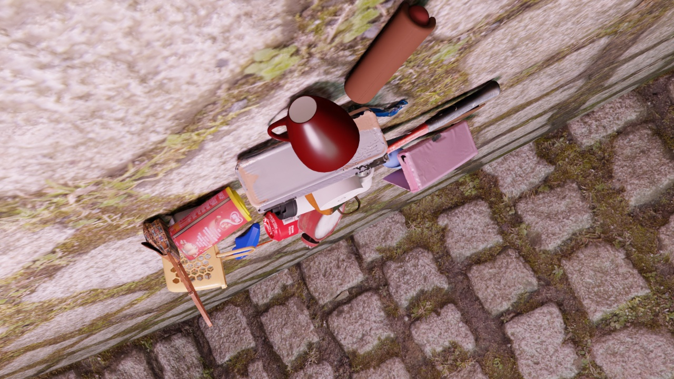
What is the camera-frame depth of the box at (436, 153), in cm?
107.9
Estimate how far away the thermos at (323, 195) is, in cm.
99.7
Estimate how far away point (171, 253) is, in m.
0.759
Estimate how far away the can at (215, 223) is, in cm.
79.1
